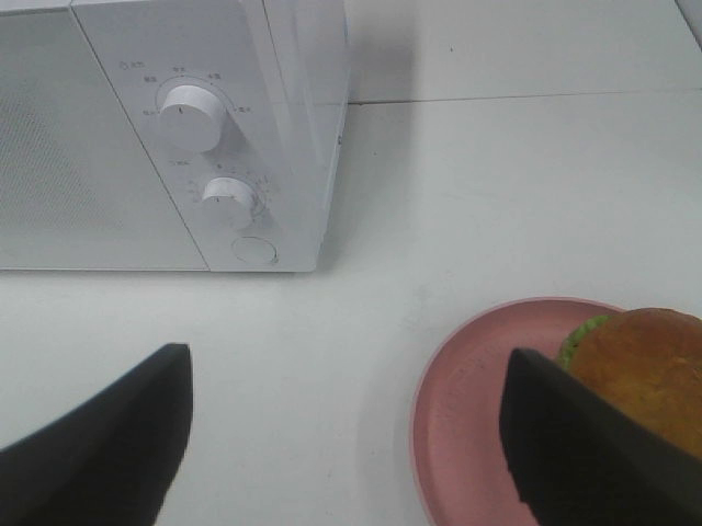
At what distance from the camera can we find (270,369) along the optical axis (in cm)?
41.9

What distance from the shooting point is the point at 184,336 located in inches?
17.60

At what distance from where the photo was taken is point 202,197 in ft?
1.293

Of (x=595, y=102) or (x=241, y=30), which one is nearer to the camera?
(x=241, y=30)

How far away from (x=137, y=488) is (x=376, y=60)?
0.623 meters

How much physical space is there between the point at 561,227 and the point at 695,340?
197 mm

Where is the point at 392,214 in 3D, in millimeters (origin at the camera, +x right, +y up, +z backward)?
(38, 26, -503)

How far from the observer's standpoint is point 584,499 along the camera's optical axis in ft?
0.292

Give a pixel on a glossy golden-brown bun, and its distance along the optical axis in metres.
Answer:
(647, 367), 0.280 metres

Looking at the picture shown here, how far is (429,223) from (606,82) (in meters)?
0.266

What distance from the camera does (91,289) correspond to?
48.9 cm

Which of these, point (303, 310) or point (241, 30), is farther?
point (303, 310)

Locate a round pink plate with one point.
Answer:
[461, 429]

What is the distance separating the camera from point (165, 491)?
103 mm

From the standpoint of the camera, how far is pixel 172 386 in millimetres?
103

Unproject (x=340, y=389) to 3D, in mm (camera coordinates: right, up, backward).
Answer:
(-8, -108, -402)

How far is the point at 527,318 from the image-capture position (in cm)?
40.1

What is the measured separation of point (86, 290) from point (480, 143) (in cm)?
39.6

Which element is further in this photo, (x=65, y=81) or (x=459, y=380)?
(x=459, y=380)
